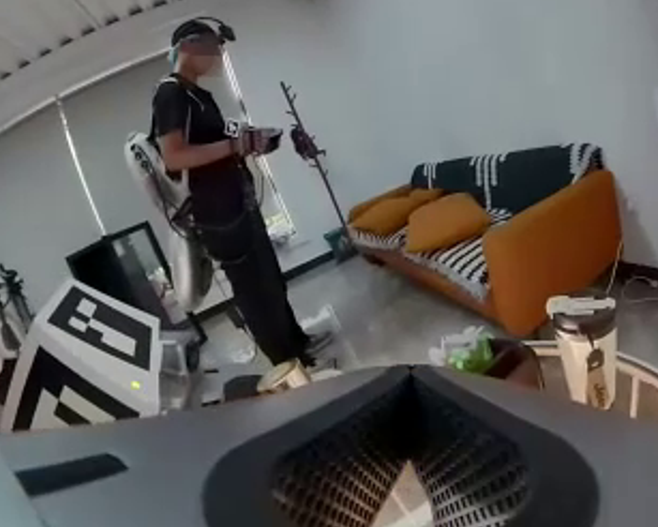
Which one is closer up, the spot at pixel (581, 208) or the spot at pixel (374, 226)?
The spot at pixel (581, 208) is in front.
Depth estimate for the tumbler, please. (in meters) Round it.
Close to 0.3m.
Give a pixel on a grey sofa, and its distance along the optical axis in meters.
This photo doesn't show any grey sofa.
If you measured straight from the orange sofa @ (511, 236) to the spot at pixel (461, 185) with a ruler, what would you get, in meters? Round it.
Roughly 1.1m in a straight line.
